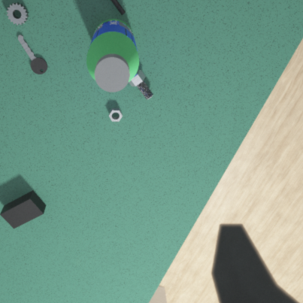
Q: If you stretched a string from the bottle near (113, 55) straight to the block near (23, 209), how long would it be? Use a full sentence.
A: Measured point to point, the bottle near (113, 55) and the block near (23, 209) are 31.6 cm apart.
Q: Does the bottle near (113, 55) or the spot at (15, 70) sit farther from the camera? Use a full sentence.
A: Of the two, the bottle near (113, 55) and the spot at (15, 70), the farther is the spot at (15, 70).
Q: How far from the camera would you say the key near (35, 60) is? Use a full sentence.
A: In this image, the depth of the key near (35, 60) is roughly 41.7 cm.
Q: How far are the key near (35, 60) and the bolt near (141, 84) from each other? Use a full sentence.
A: The distance from the key near (35, 60) to the bolt near (141, 84) is 13.6 cm.
